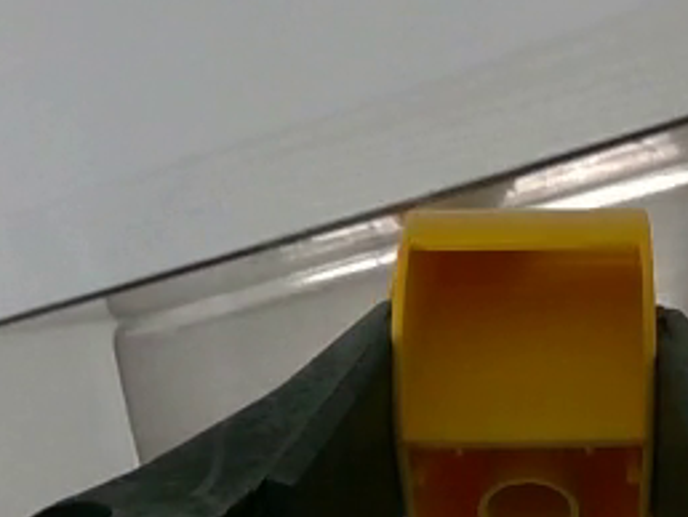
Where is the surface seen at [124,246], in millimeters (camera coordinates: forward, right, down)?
(331, -63, -4)

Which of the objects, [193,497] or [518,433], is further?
[518,433]

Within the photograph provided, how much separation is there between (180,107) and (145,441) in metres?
0.098

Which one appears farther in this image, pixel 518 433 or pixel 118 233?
pixel 118 233

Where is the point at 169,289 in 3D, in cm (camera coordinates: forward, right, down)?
(32.1, -4.9, 0.8)

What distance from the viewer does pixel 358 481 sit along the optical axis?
4.37 inches

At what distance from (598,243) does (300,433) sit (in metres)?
0.051

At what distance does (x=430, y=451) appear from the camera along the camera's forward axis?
0.134m

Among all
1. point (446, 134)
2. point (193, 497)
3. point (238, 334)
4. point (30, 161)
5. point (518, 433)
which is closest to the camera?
point (193, 497)

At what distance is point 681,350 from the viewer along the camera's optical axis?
0.118 m

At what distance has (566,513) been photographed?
13.8cm

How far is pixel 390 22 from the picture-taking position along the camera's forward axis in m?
0.286

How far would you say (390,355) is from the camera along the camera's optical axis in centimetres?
12.9

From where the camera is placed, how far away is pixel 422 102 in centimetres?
28.2

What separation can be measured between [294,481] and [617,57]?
193 millimetres

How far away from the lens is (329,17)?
0.295m

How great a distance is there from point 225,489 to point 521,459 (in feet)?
0.195

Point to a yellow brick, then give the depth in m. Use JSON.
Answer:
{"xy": [524, 369], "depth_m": 0.130}
